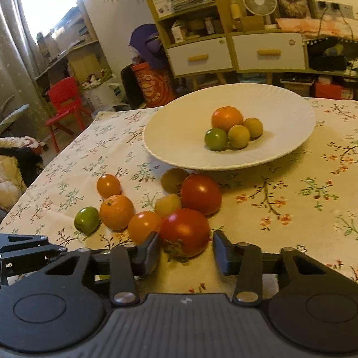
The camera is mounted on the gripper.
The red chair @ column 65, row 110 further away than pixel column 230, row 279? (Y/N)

Y

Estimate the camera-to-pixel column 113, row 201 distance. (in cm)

That's 20.0 centimetres.

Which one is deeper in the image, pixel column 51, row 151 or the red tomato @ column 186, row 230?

My answer is pixel column 51, row 151.

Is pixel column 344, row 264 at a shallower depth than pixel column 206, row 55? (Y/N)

Y

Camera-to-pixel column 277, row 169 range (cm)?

Close to 19.6 centimetres.

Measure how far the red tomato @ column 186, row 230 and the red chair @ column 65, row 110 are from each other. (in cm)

The distance is about 160.2 centimetres.

